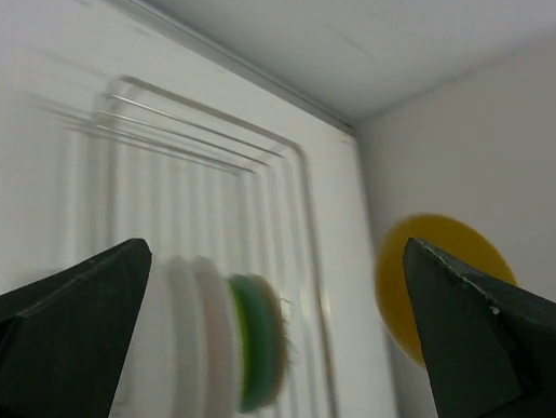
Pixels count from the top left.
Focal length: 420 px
Input: Work out which of the spot at (95, 26) and the spot at (209, 175) is closer to the camera. Reply in plain English.
Output: The nearer one is the spot at (95, 26).
Input: What's the straight distance from the spot at (513, 139) over to the spot at (209, 175)? Report lengths in centimeters. Reply in plain English.
Output: I get 61.5 centimetres.
Input: What's the depth to the spot at (165, 225)? Report lengths in centimeters. Reply in plain English.
Output: Depth: 52.5 centimetres.
Input: How far does the spot at (184, 255) lie from the point of view of this shot? Report lengths in centimeters. Reply in plain English.
Output: 53.3 centimetres from the camera.
Input: Measure the spot at (453, 76) to the spot at (144, 191), straight line. Report lengths in centimeters. Reply in plain English.
Output: That's roughly 72.0 centimetres.
